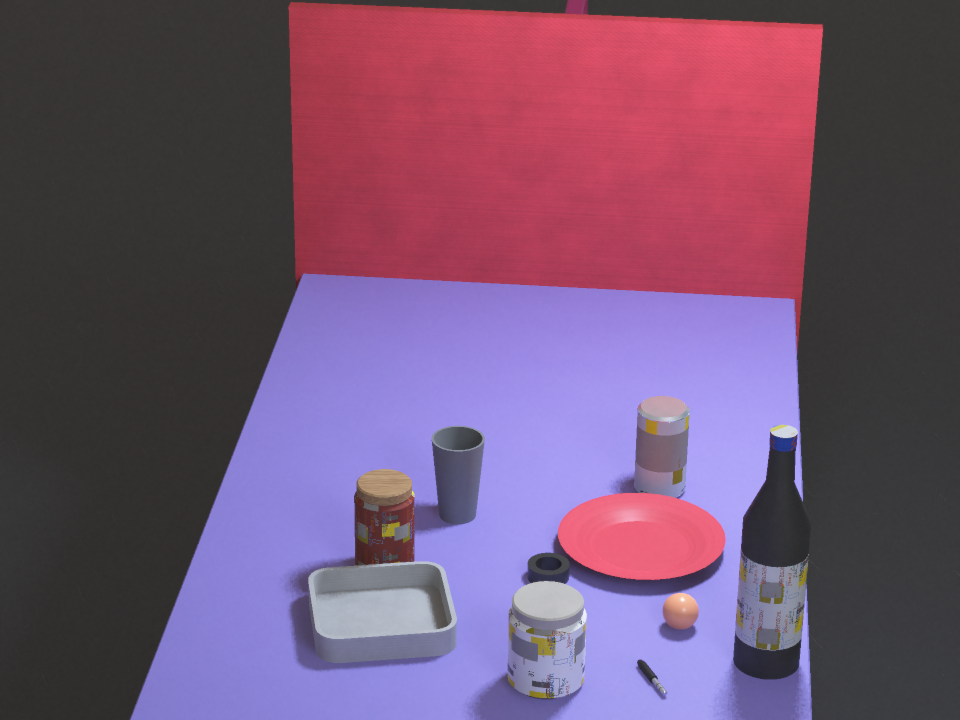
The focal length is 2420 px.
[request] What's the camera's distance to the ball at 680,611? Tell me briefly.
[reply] From the viewpoint of this photo, the ball at 680,611 is 2.81 metres away.
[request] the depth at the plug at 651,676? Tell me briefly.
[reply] Seen from the camera, the plug at 651,676 lies at a depth of 2.73 metres.
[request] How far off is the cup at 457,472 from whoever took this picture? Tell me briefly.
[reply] The cup at 457,472 sits 3.00 metres from the camera.
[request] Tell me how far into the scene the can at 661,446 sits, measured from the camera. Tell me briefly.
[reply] The range from the camera to the can at 661,446 is 3.06 metres.
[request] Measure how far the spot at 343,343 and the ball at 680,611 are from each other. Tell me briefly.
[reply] The spot at 343,343 and the ball at 680,611 sit about 0.87 metres from each other.
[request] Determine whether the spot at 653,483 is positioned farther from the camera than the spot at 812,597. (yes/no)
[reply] No.
